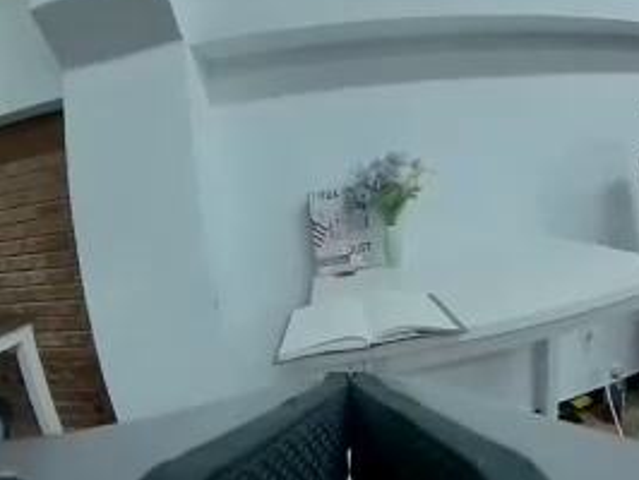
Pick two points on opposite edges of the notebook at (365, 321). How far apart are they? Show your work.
Actual size ≈ 29.8 cm
Opposite edges: (285, 334), (446, 309)
Apparent size = √((446 − 285)² + (334 − 309)²) = 163 px
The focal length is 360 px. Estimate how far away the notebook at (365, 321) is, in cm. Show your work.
Depth = focal length × actual size / apparent size = 360 × 29.8 / 163 = 65.8 cm
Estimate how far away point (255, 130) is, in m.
1.11
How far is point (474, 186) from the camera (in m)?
1.16
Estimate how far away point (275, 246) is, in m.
1.11
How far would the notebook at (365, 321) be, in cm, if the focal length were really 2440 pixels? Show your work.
Depth = focal length × actual size / apparent size = 2440 × 29.8 / 163 = 446.1 cm
